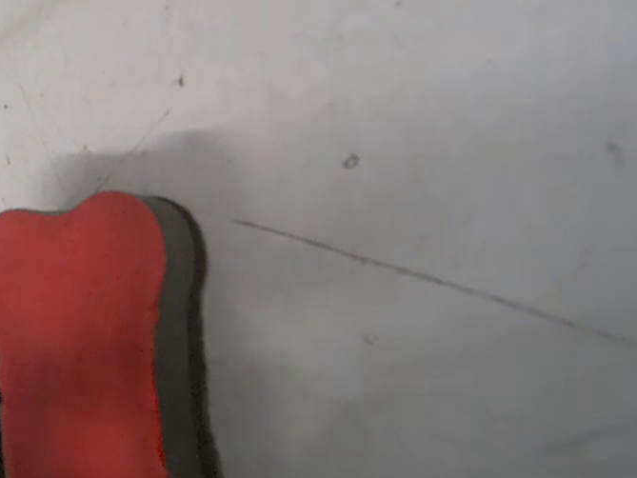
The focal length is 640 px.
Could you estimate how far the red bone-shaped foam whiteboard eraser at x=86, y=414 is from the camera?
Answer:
10.0 cm
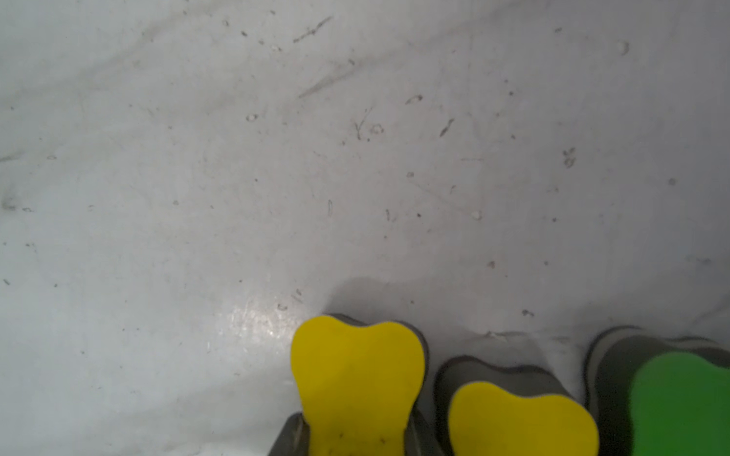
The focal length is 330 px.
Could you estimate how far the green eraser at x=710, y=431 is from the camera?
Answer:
7.9 cm
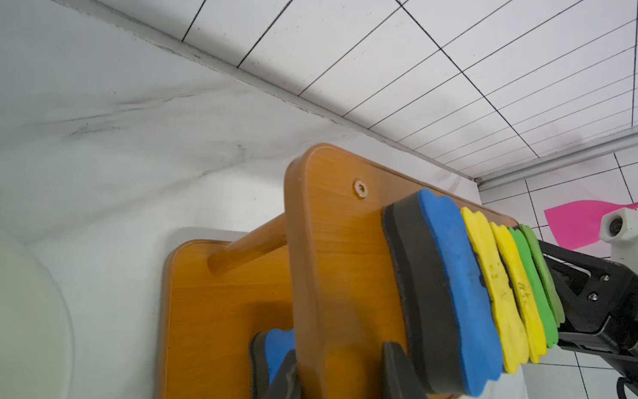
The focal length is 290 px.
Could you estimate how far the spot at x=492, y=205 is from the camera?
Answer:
72.0 cm
